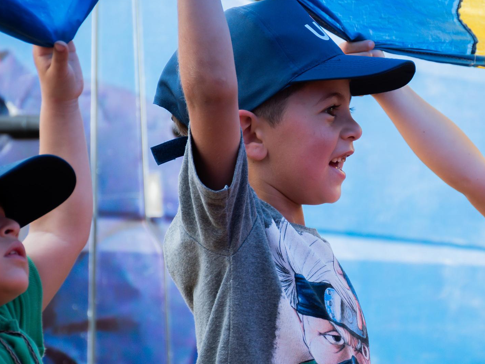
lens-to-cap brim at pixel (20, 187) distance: 114cm
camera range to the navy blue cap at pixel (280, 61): 121cm
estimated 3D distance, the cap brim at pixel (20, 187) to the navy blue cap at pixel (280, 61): 29cm
